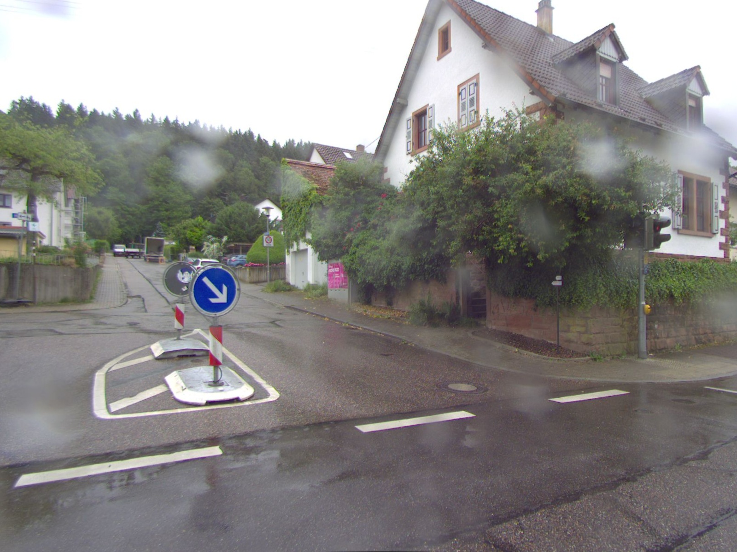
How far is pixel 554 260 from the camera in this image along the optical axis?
9.15 m

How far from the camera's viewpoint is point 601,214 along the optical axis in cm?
908

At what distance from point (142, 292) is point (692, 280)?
1280 cm

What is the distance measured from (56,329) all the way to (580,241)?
11.6 m

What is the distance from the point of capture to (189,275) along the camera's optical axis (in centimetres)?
588

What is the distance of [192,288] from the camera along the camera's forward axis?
231 inches

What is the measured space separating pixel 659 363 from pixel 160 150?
30.9ft

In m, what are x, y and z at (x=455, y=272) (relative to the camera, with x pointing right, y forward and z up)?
(2.52, 12.98, 0.10)

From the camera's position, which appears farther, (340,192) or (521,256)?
(340,192)

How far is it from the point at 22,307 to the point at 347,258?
10106mm

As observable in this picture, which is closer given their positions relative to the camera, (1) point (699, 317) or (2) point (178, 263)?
(2) point (178, 263)

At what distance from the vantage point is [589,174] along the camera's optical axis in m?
8.67

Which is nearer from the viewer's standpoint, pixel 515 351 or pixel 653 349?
pixel 515 351

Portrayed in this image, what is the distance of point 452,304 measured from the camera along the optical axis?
1292 centimetres

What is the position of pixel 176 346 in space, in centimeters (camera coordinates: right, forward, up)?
(-237, 570, -84)

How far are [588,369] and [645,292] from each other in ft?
12.3

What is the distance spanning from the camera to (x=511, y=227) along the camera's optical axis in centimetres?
883

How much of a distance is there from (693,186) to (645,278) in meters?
8.56

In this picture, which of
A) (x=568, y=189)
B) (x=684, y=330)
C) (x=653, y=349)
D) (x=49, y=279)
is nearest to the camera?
(x=568, y=189)

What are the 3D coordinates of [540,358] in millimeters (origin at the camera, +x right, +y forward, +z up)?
(3440, 8935, -1591)

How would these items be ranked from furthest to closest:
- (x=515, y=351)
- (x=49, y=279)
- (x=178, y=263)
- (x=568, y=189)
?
(x=49, y=279), (x=515, y=351), (x=568, y=189), (x=178, y=263)

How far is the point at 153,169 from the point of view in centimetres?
556

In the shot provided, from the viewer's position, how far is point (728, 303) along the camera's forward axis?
12.5 m
